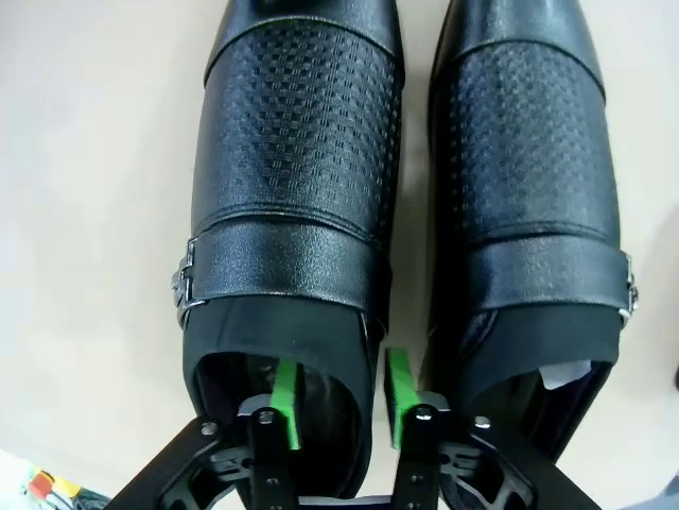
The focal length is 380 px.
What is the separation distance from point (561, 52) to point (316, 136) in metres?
0.101

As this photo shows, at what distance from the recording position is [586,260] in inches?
4.10

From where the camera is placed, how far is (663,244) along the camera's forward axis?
18.2 cm

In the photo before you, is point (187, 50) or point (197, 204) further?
point (187, 50)

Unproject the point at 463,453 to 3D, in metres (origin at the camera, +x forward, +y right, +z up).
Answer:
(0.089, 0.033, -0.050)

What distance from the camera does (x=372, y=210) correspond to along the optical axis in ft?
0.403

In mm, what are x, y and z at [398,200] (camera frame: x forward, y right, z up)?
(183, 28, 31)

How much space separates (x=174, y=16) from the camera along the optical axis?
154 millimetres

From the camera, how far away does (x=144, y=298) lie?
0.680 feet

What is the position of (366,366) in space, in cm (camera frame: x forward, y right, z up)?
(10.7, 0.8, -2.9)

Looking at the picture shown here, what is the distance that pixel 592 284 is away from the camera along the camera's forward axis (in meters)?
0.102

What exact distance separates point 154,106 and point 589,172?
7.80 inches

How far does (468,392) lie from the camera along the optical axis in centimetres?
10.8

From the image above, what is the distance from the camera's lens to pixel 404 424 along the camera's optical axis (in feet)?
0.326

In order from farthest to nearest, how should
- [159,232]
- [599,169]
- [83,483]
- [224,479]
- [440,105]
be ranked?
[83,483]
[159,232]
[440,105]
[599,169]
[224,479]

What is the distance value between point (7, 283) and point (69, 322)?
0.068 metres

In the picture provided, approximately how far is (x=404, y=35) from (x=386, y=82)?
1.93 inches

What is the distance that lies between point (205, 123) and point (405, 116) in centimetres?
9.3

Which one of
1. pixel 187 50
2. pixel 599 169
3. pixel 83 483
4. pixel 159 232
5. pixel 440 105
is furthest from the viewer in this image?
pixel 83 483

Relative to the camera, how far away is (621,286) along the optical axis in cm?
10.6

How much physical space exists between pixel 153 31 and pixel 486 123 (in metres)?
0.168

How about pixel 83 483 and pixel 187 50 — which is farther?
pixel 83 483

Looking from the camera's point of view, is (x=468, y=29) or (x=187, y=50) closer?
(x=468, y=29)
